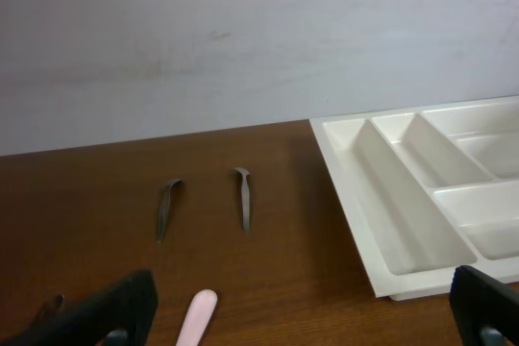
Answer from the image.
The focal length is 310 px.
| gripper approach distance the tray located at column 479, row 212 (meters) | 0.218 |
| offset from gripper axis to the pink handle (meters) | left: 0.091, down: 0.152 |
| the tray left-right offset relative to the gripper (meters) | right: 0.191 |
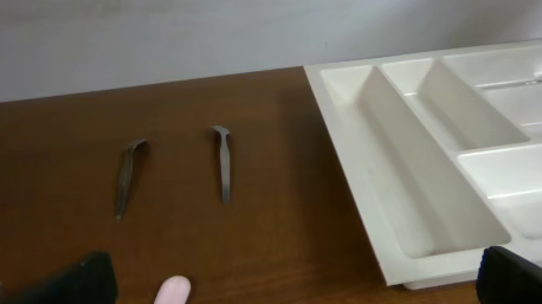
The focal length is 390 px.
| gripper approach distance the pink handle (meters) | 0.121 |
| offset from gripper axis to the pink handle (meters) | left: 0.091, down: 0.154 |
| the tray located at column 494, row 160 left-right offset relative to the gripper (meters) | right: 0.167 |
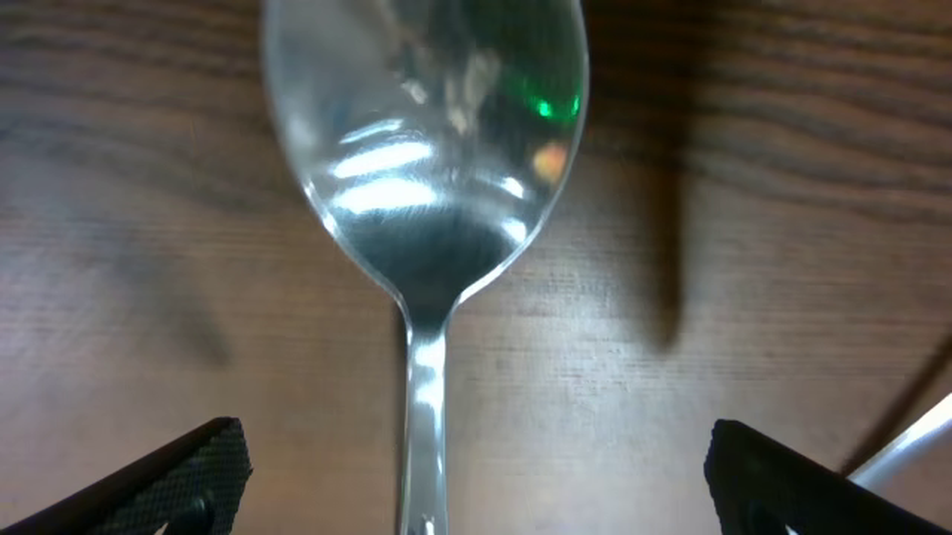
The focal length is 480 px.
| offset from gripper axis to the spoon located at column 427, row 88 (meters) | left: 0.006, up: 0.066 |
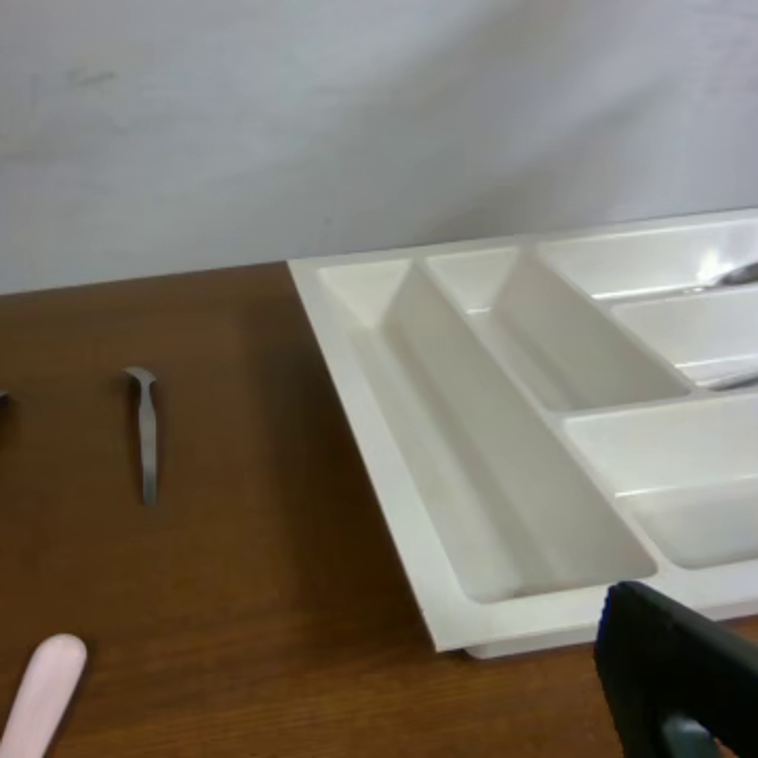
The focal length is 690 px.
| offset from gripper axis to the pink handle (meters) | left: 0.090, down: 0.152 |
